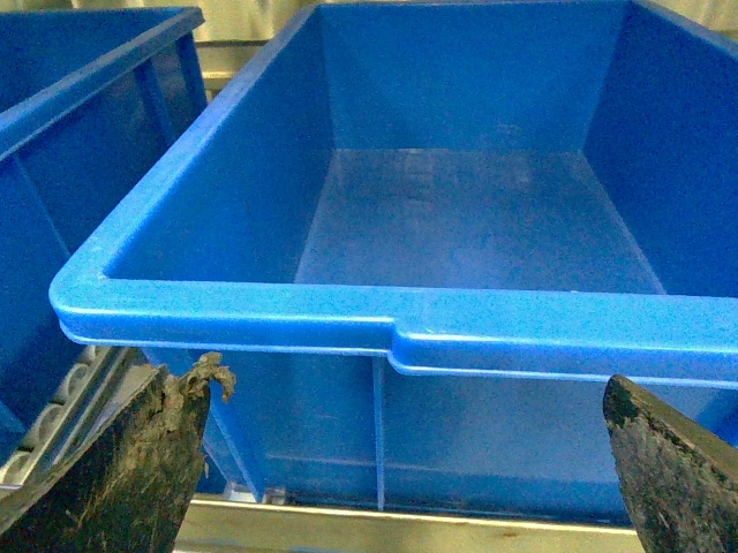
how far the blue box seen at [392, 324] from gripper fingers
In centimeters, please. ~3.3 centimeters
